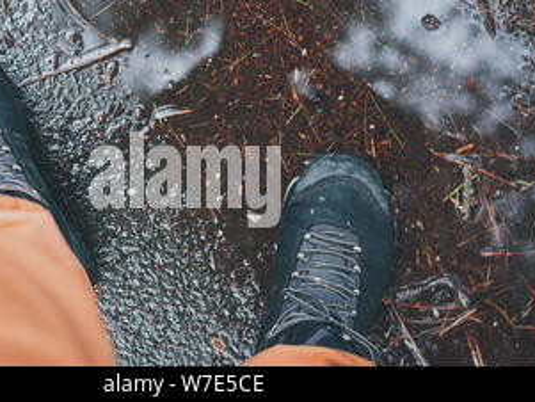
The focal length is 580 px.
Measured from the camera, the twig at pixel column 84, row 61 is 22.2in away.
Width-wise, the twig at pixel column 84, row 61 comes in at 0.4in.
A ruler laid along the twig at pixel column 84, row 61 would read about 4.6in.
